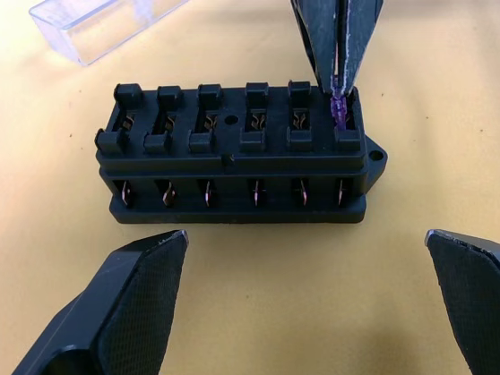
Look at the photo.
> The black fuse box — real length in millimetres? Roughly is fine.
about 101 millimetres
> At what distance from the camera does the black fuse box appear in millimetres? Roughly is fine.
about 112 millimetres
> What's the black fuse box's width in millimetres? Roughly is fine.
about 49 millimetres
